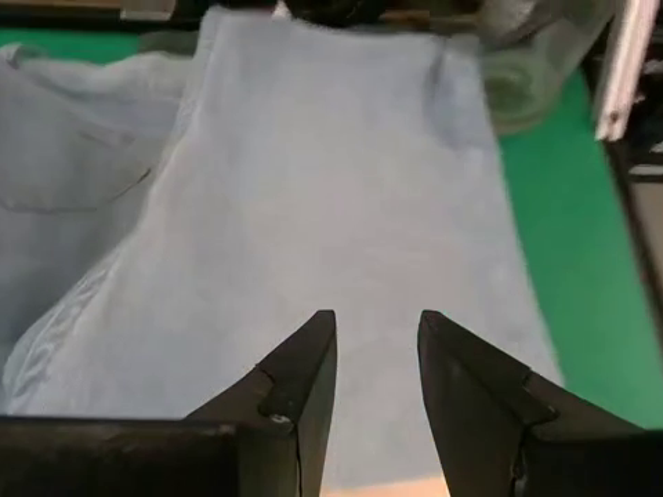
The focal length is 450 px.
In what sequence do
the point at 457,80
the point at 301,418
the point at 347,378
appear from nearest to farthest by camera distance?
the point at 301,418
the point at 347,378
the point at 457,80

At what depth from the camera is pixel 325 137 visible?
30.9cm

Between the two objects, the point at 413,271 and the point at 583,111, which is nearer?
the point at 413,271

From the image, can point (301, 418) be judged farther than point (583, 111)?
No

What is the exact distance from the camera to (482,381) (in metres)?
0.068

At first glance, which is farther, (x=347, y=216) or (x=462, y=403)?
(x=347, y=216)

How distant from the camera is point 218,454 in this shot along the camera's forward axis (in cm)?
3.5

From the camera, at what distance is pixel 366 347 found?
0.817 ft

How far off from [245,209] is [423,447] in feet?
0.557

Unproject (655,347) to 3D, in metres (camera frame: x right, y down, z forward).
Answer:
(0.217, 0.066, 0.300)

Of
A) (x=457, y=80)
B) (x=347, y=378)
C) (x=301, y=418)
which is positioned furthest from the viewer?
(x=457, y=80)

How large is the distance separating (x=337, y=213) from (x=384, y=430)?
0.130 m

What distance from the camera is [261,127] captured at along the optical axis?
30.7 cm

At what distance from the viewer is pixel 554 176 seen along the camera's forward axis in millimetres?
365

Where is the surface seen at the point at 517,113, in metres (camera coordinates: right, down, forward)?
(0.159, -0.115, 0.385)

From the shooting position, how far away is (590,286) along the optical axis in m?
0.319

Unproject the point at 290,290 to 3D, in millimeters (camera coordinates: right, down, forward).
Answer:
(-24, 24, 259)

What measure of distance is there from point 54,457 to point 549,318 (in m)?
0.321

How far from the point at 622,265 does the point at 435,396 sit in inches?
12.13

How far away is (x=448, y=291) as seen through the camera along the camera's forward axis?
270 millimetres

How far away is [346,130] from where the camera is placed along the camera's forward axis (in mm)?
312

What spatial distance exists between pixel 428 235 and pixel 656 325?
0.566 feet

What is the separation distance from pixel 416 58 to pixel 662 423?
0.963 ft
